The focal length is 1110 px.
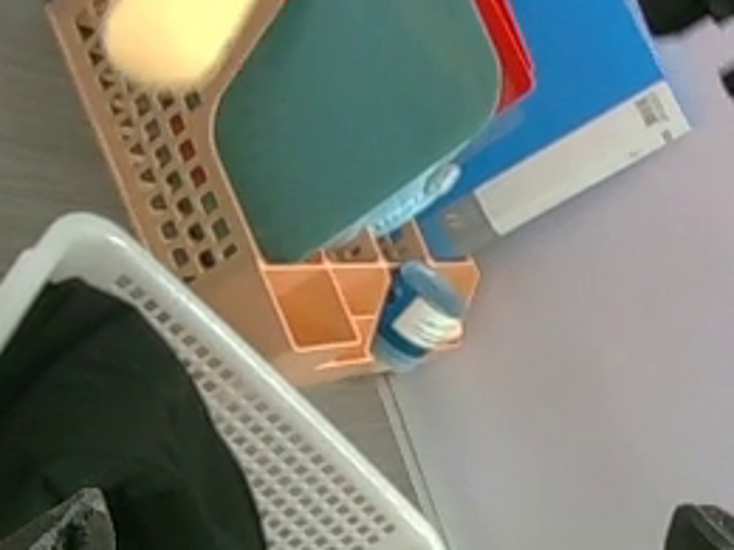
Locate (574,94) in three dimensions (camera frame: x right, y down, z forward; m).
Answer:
(0.177, -0.152, 0.954)

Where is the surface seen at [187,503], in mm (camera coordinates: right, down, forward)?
(-75, 96, 461)

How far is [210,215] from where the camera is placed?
0.78 metres

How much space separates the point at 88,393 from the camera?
479 millimetres

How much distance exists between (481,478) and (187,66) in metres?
0.85

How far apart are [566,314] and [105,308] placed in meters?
0.51

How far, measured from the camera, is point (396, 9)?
0.70m

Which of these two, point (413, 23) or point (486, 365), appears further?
point (486, 365)

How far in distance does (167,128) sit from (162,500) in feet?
1.30

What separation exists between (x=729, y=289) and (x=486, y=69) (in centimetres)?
36.5

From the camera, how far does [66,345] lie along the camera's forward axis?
1.829 ft

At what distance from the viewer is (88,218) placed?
0.61 metres

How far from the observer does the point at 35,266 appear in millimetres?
566

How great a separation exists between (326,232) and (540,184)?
0.29 metres

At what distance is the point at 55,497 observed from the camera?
42.2 centimetres

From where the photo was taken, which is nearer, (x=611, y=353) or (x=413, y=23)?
(x=413, y=23)

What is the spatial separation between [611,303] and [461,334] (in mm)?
147

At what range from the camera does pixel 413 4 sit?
0.69 metres

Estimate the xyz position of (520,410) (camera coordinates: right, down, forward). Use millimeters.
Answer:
(141, 124, 1002)

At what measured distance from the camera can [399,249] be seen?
3.211ft
